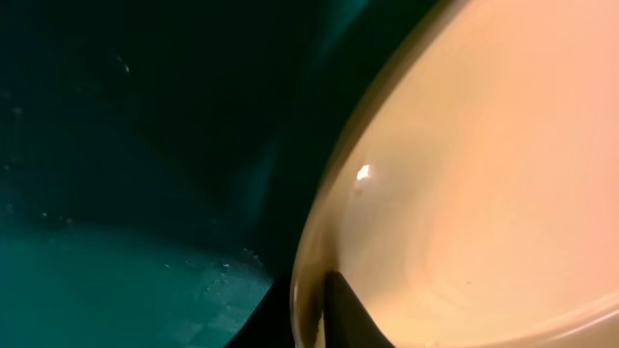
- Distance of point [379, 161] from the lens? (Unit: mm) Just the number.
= 80
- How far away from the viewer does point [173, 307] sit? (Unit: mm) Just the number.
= 92
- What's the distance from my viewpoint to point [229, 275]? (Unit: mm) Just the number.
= 89
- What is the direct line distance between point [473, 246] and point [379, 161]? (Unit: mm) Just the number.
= 53
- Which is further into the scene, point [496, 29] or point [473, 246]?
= point [473, 246]
